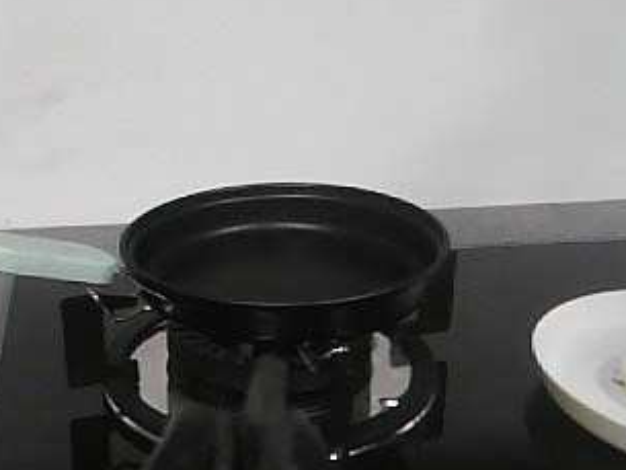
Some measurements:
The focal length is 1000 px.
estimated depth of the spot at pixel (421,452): 49 cm
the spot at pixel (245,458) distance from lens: 11 cm
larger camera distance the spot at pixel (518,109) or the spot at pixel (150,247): the spot at pixel (518,109)
